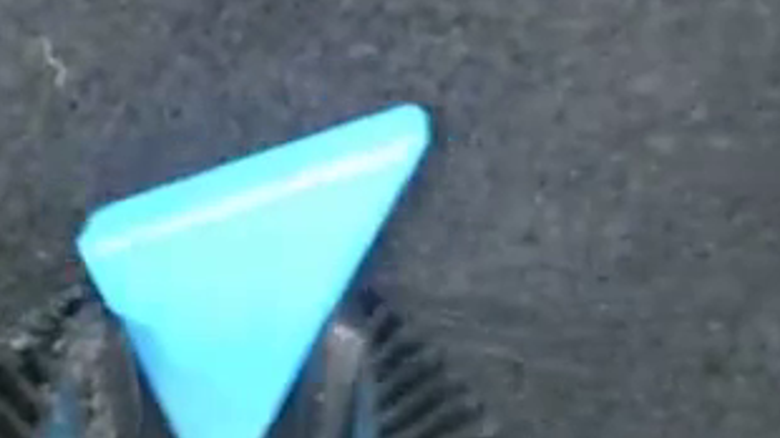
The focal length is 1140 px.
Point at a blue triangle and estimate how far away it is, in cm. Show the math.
Location: (227, 268)
Edge pixels: (128, 199), (330, 312)
Size in the image = √((330 - 128)² + (312 - 199)²) = 231 px
Actual size ≈ 2.4 cm
Distance from the camera = focal length × actual size / size in the image = 1140 × 2.4 / 231 = 11.8 cm
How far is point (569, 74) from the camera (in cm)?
11.8
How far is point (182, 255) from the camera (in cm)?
11.5
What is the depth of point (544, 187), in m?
0.123
